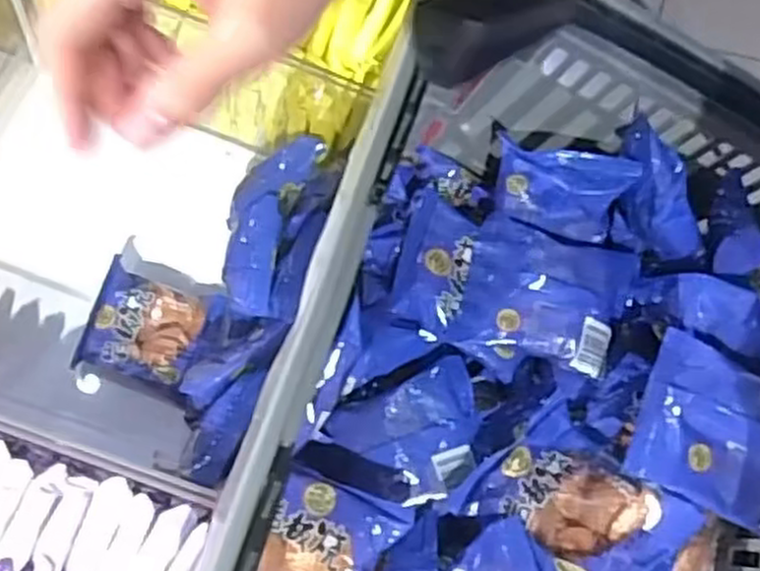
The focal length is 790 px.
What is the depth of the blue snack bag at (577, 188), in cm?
49.4
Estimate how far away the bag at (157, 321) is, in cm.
61.8
